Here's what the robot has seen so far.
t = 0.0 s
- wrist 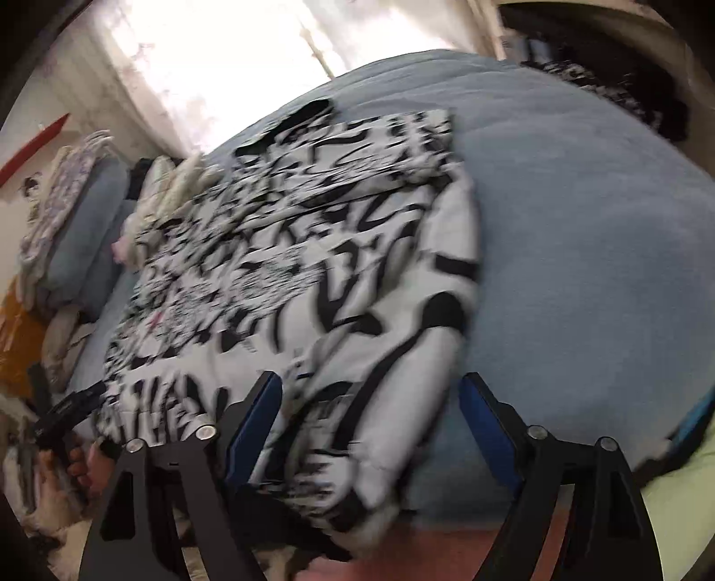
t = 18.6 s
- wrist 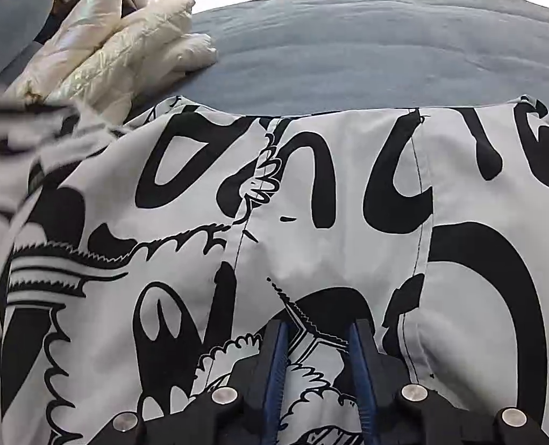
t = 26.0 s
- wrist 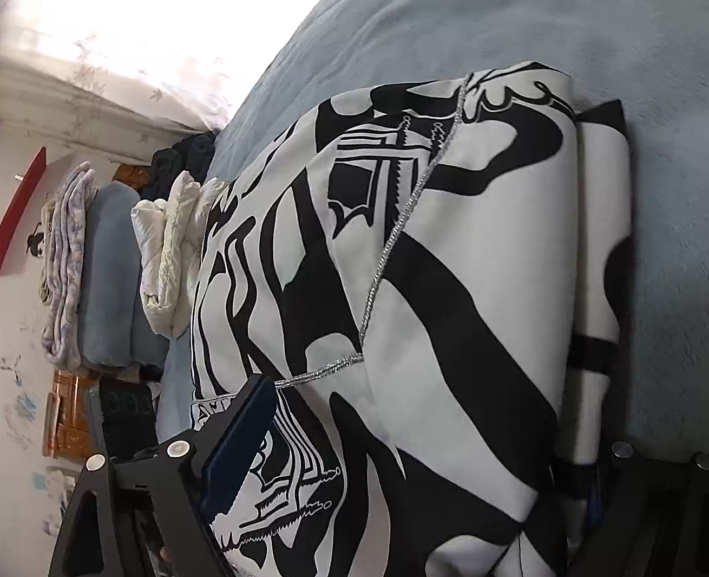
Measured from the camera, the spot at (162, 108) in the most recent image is 138 cm away.
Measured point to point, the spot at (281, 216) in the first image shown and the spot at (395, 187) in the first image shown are 19 cm apart.
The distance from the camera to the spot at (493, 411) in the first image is 8 cm.
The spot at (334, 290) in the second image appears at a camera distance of 11 cm.
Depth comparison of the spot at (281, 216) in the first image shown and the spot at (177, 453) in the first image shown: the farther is the spot at (281, 216) in the first image shown.
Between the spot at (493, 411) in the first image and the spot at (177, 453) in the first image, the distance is 10 cm.
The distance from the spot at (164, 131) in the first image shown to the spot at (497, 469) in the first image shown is 239 cm.
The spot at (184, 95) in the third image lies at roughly 134 cm from the camera.
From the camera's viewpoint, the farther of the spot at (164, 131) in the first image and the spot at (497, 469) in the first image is the spot at (164, 131) in the first image.
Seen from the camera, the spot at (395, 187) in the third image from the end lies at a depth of 33 cm.
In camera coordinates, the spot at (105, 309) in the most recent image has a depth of 94 cm.
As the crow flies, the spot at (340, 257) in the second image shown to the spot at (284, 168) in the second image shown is 6 cm.
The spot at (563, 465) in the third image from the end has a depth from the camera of 5 cm.
